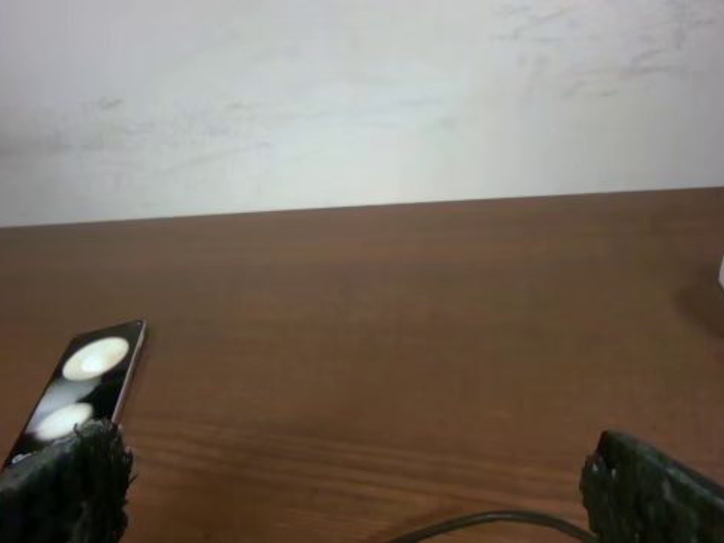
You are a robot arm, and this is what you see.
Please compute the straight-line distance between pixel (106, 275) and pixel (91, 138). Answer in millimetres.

237 mm

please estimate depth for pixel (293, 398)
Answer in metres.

0.356 m

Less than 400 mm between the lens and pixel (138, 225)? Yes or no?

no

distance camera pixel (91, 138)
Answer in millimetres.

696 mm

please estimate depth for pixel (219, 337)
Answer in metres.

0.439 m

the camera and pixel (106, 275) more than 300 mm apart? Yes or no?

yes

